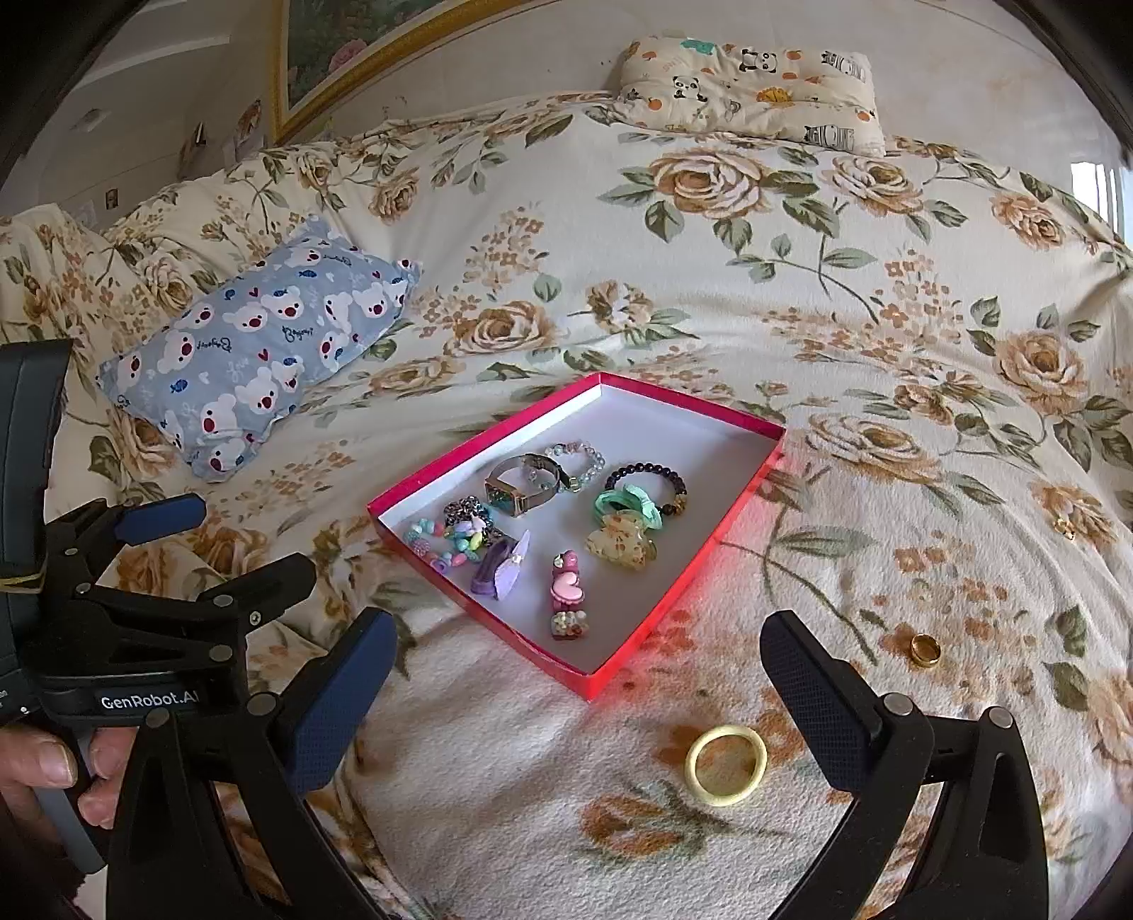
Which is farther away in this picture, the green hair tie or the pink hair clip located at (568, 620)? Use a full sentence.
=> In terms of distance to the camera, between the green hair tie and the pink hair clip located at (568, 620) the larger belongs to the green hair tie.
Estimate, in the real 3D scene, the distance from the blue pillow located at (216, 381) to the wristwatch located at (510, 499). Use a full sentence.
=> The wristwatch located at (510, 499) lies at a distance from the blue pillow located at (216, 381) of about 50.4 centimetres.
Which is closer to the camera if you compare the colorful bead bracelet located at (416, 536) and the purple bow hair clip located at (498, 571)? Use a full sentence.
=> Of the two, the colorful bead bracelet located at (416, 536) and the purple bow hair clip located at (498, 571), the one nearest the camera is the purple bow hair clip.
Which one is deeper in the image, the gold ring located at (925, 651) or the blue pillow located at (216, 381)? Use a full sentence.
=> Of the blue pillow located at (216, 381) and the gold ring located at (925, 651), the more distant from the viewpoint is the blue pillow.
